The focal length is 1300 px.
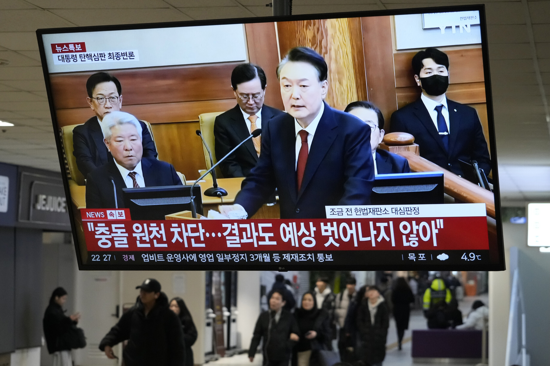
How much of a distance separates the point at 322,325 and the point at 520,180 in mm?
7733

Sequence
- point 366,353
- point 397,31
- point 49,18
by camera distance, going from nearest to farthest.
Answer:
point 397,31, point 49,18, point 366,353

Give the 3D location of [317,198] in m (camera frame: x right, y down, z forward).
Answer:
(0.18, 0.07, 5.64)

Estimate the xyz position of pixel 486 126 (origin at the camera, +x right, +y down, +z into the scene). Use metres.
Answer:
(0.86, -0.23, 5.30)

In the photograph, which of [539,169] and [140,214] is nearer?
[140,214]

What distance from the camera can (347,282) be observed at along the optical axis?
67.7 feet

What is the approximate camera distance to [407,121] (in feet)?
18.0

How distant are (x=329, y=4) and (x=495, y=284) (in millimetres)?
10961

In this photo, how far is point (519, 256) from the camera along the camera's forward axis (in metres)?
16.6

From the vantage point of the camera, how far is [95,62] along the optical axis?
5809 millimetres

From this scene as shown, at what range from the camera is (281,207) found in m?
5.77

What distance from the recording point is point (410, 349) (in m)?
26.7

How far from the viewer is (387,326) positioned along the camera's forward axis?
17.2 m

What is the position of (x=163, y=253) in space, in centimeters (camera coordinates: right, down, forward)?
(-52, 33, 611)

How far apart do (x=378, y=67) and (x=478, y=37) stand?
1.67 feet

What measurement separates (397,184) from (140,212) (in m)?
1.26

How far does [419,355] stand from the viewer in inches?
966

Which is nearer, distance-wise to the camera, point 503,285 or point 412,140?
point 412,140

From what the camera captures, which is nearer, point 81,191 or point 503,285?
point 81,191

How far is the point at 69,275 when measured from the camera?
2353 centimetres

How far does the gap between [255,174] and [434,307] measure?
20.7 metres

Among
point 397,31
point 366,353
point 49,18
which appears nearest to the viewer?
point 397,31

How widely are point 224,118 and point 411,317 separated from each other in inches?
1207
